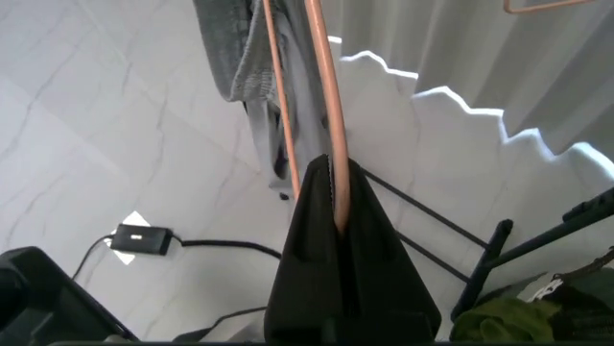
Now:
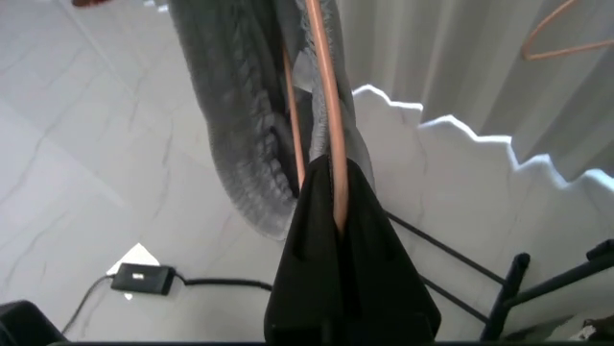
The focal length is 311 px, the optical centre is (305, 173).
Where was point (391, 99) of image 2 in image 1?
[389, 66]
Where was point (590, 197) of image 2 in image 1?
[574, 169]
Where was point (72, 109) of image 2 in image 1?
[62, 71]
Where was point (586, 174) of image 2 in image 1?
[574, 147]
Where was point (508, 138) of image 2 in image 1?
[500, 112]
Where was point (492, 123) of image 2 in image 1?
[485, 96]
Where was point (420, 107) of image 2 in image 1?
[416, 76]
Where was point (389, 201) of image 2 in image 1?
[381, 168]
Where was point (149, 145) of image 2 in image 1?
[143, 110]
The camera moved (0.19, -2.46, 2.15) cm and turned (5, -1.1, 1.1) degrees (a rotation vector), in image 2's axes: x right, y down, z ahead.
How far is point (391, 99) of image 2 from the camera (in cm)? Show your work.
Same point in image 1: (389, 66)
Lens distortion: small
Without the rotation = (389, 66) rotated by (-5, 1.1, -1.1) degrees = (391, 93)
Disparity in y = 93 - 99 = -6 px, too small to triangulate
Depth by eye ≈ 149.9 cm
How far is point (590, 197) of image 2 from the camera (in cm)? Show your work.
Same point in image 1: (574, 169)
Lens distortion: small
Without the rotation = (574, 169) rotated by (-5, 1.1, -1.1) degrees = (585, 191)
Disparity in y = 191 - 197 = -6 px, too small to triangulate
Depth by eye ≈ 113.4 cm
